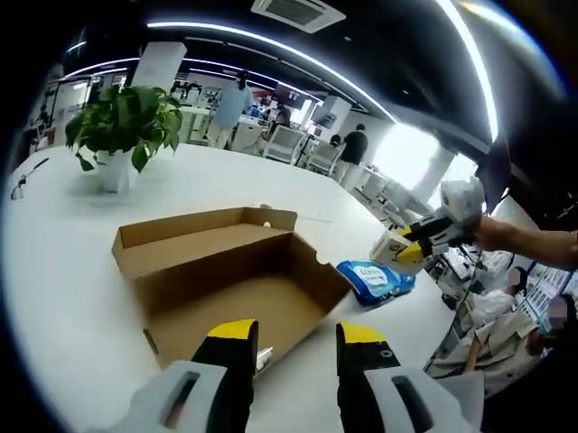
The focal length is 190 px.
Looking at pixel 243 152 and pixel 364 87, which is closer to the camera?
pixel 243 152

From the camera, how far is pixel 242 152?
2734 millimetres

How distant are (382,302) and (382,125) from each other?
5.534m

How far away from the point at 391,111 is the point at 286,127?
3467 millimetres

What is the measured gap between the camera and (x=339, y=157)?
10.611ft

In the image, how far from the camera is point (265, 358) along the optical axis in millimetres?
208

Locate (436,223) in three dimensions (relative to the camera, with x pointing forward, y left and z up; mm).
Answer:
(292, -264, 21)

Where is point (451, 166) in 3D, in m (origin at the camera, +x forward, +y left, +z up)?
(3.047, -3.451, 1.535)

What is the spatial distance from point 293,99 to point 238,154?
97.27 inches

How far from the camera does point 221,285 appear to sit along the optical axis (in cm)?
29.2

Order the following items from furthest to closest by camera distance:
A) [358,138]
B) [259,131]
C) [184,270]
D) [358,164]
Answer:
1. [358,164]
2. [358,138]
3. [259,131]
4. [184,270]

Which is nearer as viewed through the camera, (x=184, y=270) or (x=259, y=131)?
(x=184, y=270)

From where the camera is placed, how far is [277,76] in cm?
435.6

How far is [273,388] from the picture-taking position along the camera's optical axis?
196 mm

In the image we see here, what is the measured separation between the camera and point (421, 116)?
3.063 meters

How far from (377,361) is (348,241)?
0.587 meters

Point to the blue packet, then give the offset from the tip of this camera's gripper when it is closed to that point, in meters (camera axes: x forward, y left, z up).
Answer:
[377,279], offset (0.308, -0.198, -0.060)

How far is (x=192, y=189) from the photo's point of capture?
49.5 cm
